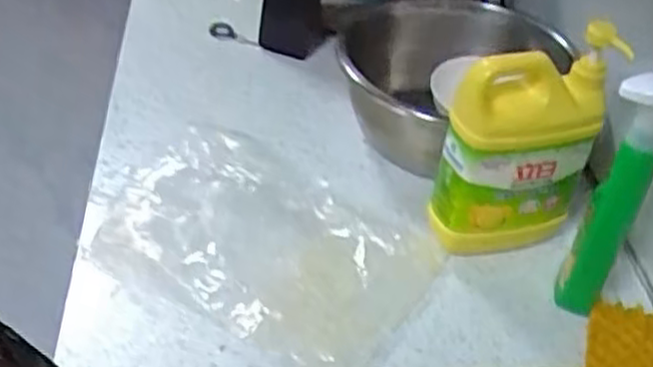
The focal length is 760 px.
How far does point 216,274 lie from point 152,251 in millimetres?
67

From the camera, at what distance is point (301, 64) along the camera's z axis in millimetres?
888

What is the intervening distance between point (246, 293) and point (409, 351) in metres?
0.15

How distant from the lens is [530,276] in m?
0.71

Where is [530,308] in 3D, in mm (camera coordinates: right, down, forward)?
(188, 116, 695)

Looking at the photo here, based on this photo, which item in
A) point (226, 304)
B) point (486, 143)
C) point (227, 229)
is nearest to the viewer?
point (486, 143)

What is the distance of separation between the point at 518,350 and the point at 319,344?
177 mm

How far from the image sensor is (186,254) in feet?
2.24

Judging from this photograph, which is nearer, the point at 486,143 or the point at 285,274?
the point at 486,143

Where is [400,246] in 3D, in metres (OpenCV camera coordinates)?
(0.069, 0.059, 0.709)

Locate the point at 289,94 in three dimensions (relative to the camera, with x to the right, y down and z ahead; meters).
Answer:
(-0.043, -0.103, 0.885)

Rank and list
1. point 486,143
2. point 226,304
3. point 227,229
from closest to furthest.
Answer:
point 486,143 → point 226,304 → point 227,229

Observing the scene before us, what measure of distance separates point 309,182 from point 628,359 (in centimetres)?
32.6

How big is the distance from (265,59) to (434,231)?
31.5 centimetres

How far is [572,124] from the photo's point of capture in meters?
0.64

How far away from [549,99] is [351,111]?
224 millimetres

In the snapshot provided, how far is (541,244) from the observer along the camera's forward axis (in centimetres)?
72.2

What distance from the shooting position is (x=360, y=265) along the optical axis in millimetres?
689

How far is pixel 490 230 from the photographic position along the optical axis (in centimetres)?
69.3

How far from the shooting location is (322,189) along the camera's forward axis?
729 millimetres

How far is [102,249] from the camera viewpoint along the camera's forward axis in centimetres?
70.5

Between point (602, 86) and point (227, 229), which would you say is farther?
point (227, 229)
